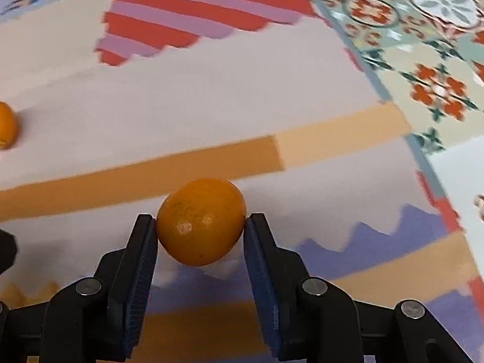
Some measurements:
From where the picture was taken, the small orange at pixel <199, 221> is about 11 centimeters away.
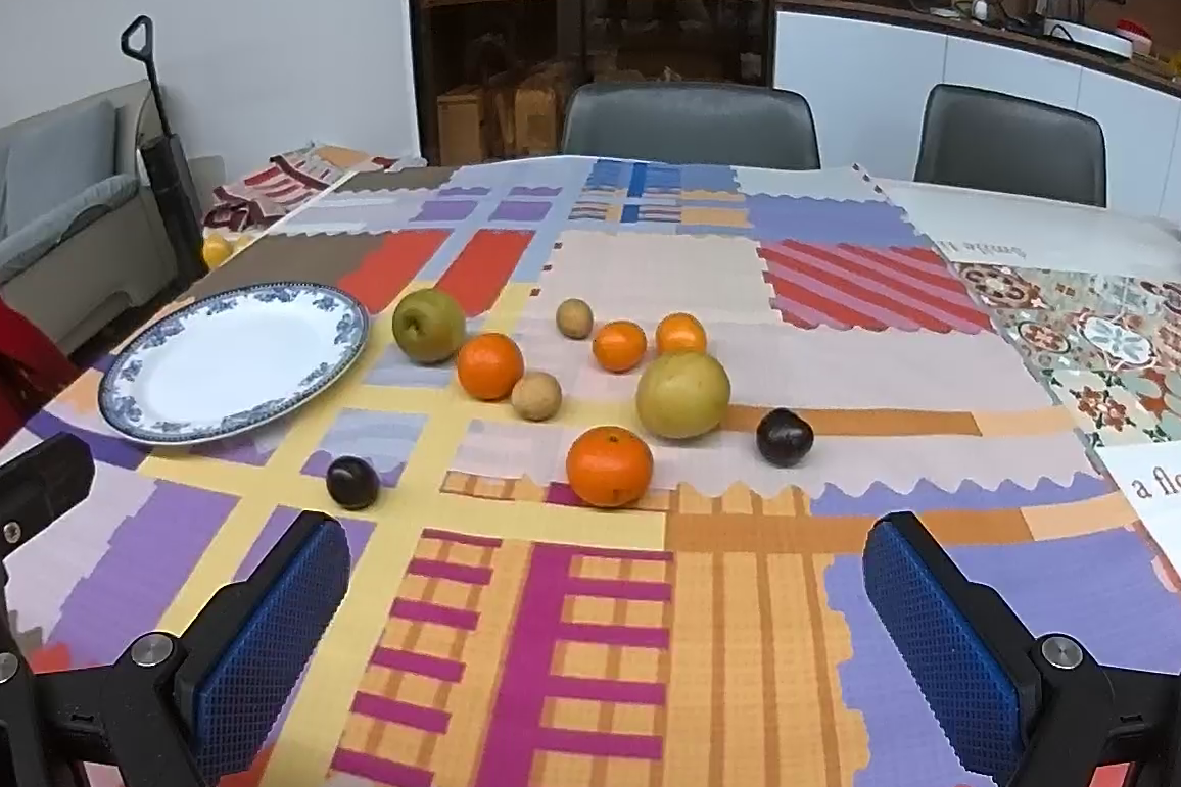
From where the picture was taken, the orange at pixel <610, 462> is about 29 centimeters away.
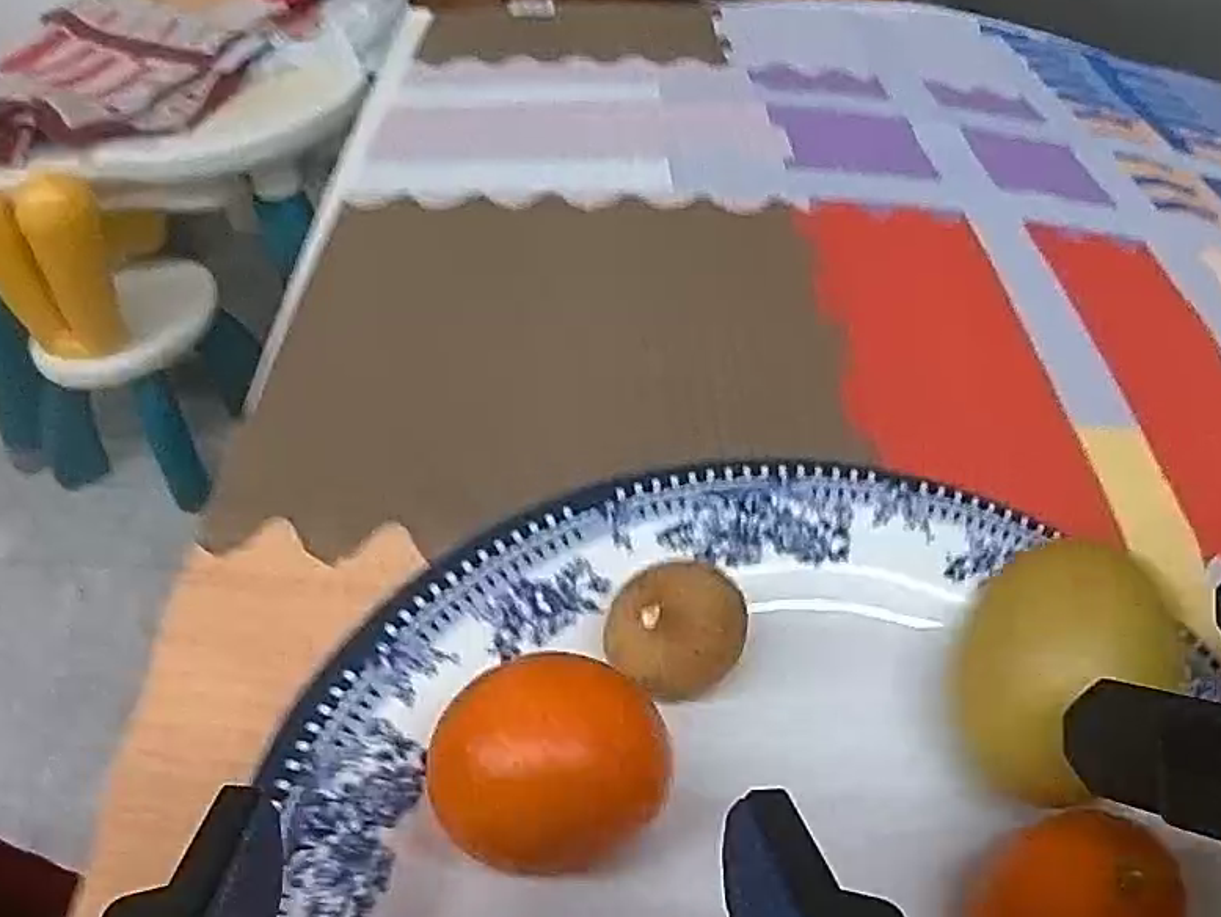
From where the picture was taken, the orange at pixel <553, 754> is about 14 centimeters away.
